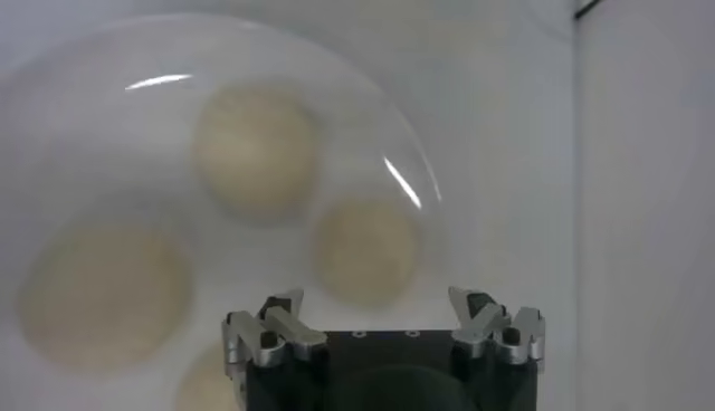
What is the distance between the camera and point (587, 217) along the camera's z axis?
39.1cm

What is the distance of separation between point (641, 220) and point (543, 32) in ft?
0.692

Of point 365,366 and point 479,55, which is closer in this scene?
point 365,366

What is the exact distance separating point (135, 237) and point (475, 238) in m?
0.262

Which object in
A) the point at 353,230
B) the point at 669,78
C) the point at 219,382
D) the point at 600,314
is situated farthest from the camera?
the point at 600,314

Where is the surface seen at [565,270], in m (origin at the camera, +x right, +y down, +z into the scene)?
(0.211, 0.063, 0.381)

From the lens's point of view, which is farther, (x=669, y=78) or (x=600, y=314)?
(x=600, y=314)

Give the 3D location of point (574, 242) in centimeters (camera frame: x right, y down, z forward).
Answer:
(22.5, 3.5, 38.8)

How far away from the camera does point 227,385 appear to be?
0.240 m

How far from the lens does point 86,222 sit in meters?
0.211

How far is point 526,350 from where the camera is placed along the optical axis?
0.467 feet

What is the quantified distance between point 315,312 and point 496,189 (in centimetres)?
20.1

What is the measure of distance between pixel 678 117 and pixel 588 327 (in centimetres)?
21.7

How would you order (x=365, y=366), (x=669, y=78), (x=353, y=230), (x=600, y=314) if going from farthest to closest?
(x=600, y=314) > (x=669, y=78) > (x=353, y=230) > (x=365, y=366)

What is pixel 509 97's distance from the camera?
14.10 inches

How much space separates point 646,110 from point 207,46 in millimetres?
384

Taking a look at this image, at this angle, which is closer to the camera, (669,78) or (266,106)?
(266,106)

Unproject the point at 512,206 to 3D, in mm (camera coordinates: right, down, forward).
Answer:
(144, -4, 353)

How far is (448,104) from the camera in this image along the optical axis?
12.90 inches

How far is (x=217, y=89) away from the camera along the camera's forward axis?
23.8 centimetres

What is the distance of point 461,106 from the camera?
1.094 feet

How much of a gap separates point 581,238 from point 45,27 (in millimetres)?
471

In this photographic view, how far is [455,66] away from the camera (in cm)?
33.3
